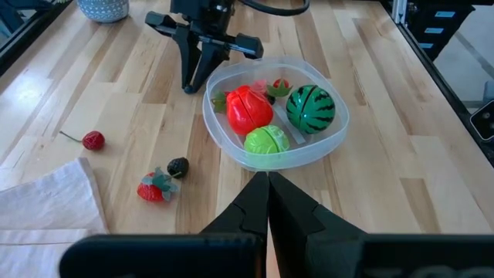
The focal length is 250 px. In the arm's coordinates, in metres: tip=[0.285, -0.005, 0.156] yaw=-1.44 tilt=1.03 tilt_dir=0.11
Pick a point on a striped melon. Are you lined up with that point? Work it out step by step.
Striped melon: pixel (310, 108)
Going straight down, the gripper lands at: (254, 272)
Gap right in the image ≈ 0.065 m
Gap up in the image ≈ 0.164 m
Image right, in the arm's axes = (cos(yaw), sin(yaw)) = (cos(-1.44), sin(-1.44)) = (0.130, -0.991)
Image up, in the arm's axes = (-sin(yaw), cos(yaw)) = (0.991, 0.130)
Move = gap right × image right + gap up × image up = 0.065 × (0.130, -0.991) + 0.164 × (0.991, 0.130) = (0.171, -0.043) m
Goal = tip + move = (0.285, -0.005) + (0.171, -0.043) = (0.456, -0.048) m
Length of the move = √(0.171² + (-0.043)²) = 0.176 m
Lined up (within 0.02 m)? 0.176 ≥ 0.02, so no
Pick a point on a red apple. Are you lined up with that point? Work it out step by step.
Red apple: pixel (248, 108)
Going straight down, the gripper lands at: (254, 272)
Gap right in the image ≈ -0.008 m
Gap up in the image ≈ 0.170 m
Image right, in the arm's axes = (cos(yaw), sin(yaw)) = (cos(-1.44), sin(-1.44)) = (0.130, -0.991)
Image up, in the arm's axes = (-sin(yaw), cos(yaw)) = (0.991, 0.130)
Move = gap right × image right + gap up × image up = -0.008 × (0.130, -0.991) + 0.170 × (0.991, 0.130) = (0.167, 0.030) m
Goal = tip + move = (0.285, -0.005) + (0.167, 0.030) = (0.452, 0.025) m
Length of the move = √(0.167² + 0.030²) = 0.170 m
Lined up (within 0.02 m)? 0.170 ≥ 0.02, so no
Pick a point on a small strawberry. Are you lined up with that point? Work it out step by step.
Small strawberry: pixel (279, 83)
Going straight down, the gripper lands at: (254, 272)
Gap right in the image ≈ 0.035 m
Gap up in the image ≈ 0.231 m
Image right, in the arm's axes = (cos(yaw), sin(yaw)) = (cos(-1.44), sin(-1.44)) = (0.130, -0.991)
Image up, in the arm's axes = (-sin(yaw), cos(yaw)) = (0.991, 0.130)
Move = gap right × image right + gap up × image up = 0.035 × (0.130, -0.991) + 0.231 × (0.991, 0.130) = (0.233, -0.005) m
Goal = tip + move = (0.285, -0.005) + (0.233, -0.005) = (0.518, -0.010) m
Length of the move = √(0.233² + (-0.005)²) = 0.233 m
Lined up (within 0.02 m)? 0.233 ≥ 0.02, so no
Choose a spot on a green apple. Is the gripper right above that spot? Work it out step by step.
Green apple: pixel (265, 140)
Going straight down, the gripper lands at: (254, 272)
Gap right in the image ≈ 0.011 m
Gap up in the image ≈ 0.125 m
Image right, in the arm's axes = (cos(yaw), sin(yaw)) = (cos(-1.44), sin(-1.44)) = (0.130, -0.991)
Image up, in the arm's axes = (-sin(yaw), cos(yaw)) = (0.991, 0.130)
Move = gap right × image right + gap up × image up = 0.011 × (0.130, -0.991) + 0.125 × (0.991, 0.130) = (0.125, 0.005) m
Goal = tip + move = (0.285, -0.005) + (0.125, 0.005) = (0.410, 0.000) m
Length of the move = √(0.125² + 0.005²) = 0.125 m
Lined up (within 0.02 m)? 0.125 ≥ 0.02, so no
